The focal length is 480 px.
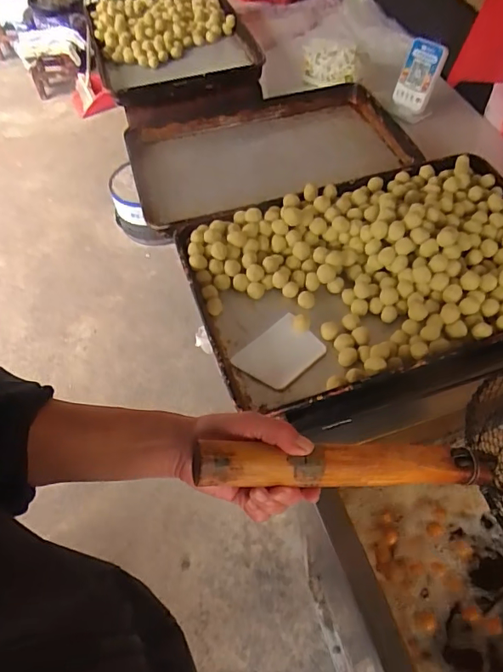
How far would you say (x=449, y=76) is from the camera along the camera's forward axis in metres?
1.20

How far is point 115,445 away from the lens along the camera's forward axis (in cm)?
40.4

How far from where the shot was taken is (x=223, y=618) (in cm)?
121.3

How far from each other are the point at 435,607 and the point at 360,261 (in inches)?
21.74

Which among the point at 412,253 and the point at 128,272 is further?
the point at 128,272

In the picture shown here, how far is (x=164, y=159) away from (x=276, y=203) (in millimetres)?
502

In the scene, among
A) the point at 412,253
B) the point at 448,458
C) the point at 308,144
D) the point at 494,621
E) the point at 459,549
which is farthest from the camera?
the point at 308,144

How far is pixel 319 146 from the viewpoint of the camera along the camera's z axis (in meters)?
1.23

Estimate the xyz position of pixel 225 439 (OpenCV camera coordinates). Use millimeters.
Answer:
(-20, 86, 383)

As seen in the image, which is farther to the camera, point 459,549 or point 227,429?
point 459,549

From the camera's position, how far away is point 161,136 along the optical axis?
131.7 cm

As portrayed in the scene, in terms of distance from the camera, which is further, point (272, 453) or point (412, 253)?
point (412, 253)

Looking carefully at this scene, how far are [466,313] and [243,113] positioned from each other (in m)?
0.86

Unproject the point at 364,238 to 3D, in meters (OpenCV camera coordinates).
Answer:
(0.190, -0.157, 0.810)

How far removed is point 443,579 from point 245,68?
4.108 feet

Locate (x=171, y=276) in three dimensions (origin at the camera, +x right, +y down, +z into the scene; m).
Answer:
(-0.340, -0.245, 2.163)

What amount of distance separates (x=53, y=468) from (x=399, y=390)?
50.3cm

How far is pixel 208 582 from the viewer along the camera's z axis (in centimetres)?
130.3

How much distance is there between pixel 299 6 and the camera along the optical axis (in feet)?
5.76

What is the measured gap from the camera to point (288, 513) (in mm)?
1368

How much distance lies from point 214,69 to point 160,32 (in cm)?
32.1

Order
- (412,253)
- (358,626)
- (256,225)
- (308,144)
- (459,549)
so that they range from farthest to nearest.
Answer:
(308,144), (358,626), (256,225), (412,253), (459,549)

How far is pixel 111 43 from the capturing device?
4.839 feet
